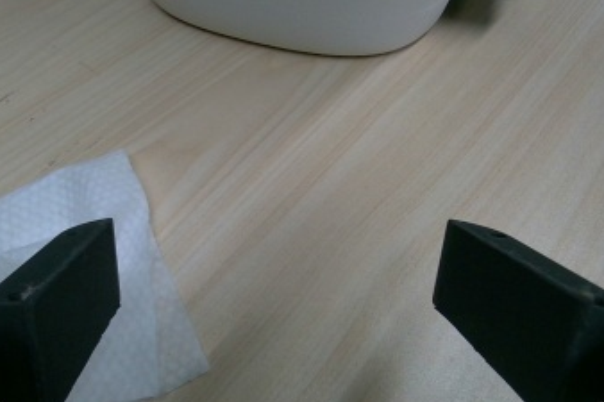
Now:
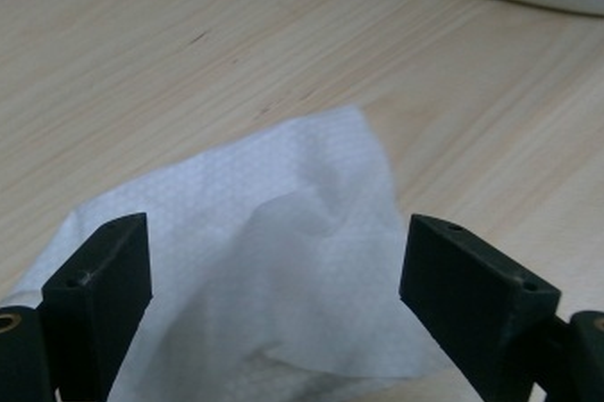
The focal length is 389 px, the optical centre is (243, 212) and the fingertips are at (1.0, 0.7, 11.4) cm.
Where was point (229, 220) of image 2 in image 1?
out of view
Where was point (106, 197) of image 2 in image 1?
out of view
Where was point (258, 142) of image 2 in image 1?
[26, 193]
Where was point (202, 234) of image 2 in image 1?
out of view
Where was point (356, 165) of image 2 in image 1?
[114, 204]
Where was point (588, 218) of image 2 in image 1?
[318, 226]
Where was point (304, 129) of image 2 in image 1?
[71, 176]
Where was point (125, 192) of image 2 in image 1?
out of view
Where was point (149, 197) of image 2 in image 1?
out of view
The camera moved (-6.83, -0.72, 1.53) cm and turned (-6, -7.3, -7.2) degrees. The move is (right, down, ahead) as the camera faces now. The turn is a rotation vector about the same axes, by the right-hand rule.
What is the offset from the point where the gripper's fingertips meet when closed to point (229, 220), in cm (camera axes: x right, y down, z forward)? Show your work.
Same point in image 1: out of view, so can't triangulate
Depth ≈ 13.7 cm
Right of the camera = (x − centre x) × depth ÷ focal length = (229 − 243) × 13.7 ÷ 389 = -0.5 cm
Down from the camera = (y − centre y) × depth ÷ focal length = (220 − 212) × 13.7 ÷ 389 = 0.3 cm
From the fingertips = (right, down, depth) − fingertips = (-0.5, 0.3, 13.7) − (1.0, 0.7, 11.4) = (-1.5, -0.4, 2.3) cm
Is that point where the fingertips would close? no
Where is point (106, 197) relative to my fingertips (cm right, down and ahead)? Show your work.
Same point in image 1: out of view, so can't triangulate
Depth ≈ 13.6 cm
Right of the camera = (x − centre x) × depth ÷ focal length = (106 − 243) × 13.6 ÷ 389 = -4.8 cm
Down from the camera = (y − centre y) × depth ÷ focal length = (197 − 212) × 13.6 ÷ 389 = -0.5 cm
From the fingertips = (right, down, depth) − fingertips = (-4.8, -0.5, 13.6) − (1.0, 0.7, 11.4) = (-5.8, -1.2, 2.2) cm
Is that point where the fingertips would close? no
